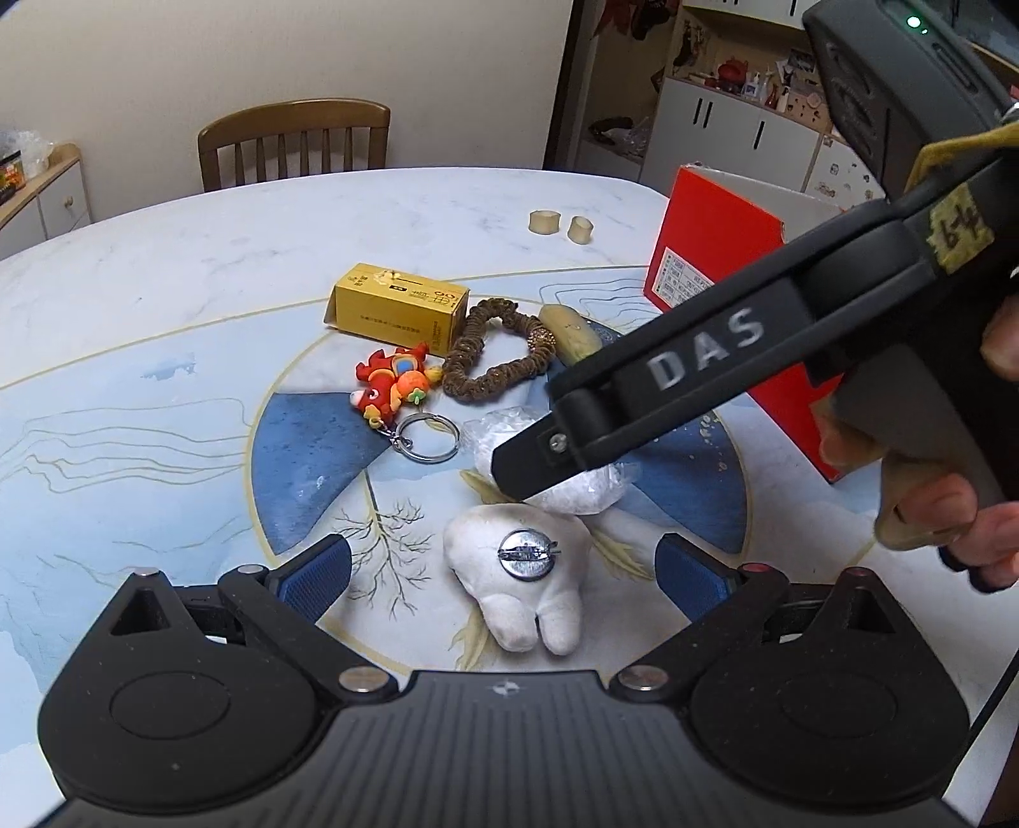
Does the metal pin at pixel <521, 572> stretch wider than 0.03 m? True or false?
False

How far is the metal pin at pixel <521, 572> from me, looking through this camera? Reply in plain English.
It's about 0.148 m away.

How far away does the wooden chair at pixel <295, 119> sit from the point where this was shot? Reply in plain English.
About 0.847 m.

